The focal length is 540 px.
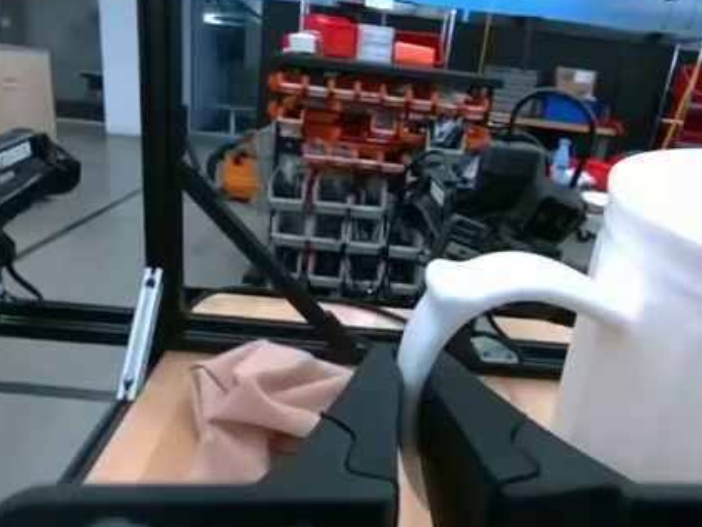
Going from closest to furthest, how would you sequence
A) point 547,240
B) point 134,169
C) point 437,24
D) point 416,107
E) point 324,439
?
point 324,439, point 547,240, point 416,107, point 437,24, point 134,169

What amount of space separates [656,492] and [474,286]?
0.054 meters

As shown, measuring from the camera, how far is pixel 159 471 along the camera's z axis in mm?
469

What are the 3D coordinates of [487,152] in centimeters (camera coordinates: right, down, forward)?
(13.3, -10.8, 52.8)

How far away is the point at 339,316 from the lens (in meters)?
0.779

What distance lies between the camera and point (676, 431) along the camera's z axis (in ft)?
0.288

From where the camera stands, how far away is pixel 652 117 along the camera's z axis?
438.5 cm

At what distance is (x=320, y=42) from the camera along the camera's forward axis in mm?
2171

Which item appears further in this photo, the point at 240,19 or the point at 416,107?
the point at 240,19

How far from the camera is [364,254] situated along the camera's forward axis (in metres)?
2.290

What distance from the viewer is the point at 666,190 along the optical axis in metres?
0.101

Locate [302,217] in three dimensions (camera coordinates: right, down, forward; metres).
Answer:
(-0.203, -0.192, 2.292)

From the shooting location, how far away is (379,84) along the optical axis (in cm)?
211.3

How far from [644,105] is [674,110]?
0.228 meters

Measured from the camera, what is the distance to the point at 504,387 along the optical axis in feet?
2.137

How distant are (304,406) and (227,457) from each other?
74 millimetres

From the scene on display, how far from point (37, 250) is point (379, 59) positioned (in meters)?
2.334

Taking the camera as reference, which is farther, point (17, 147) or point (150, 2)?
point (17, 147)

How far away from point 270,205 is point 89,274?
4.248 feet

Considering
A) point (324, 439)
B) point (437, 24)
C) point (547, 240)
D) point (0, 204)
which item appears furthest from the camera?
point (437, 24)

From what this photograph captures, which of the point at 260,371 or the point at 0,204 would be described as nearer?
the point at 260,371

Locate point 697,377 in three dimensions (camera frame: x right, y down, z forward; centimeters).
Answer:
(5.4, 1.8, 8.3)

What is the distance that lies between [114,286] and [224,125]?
9.141ft
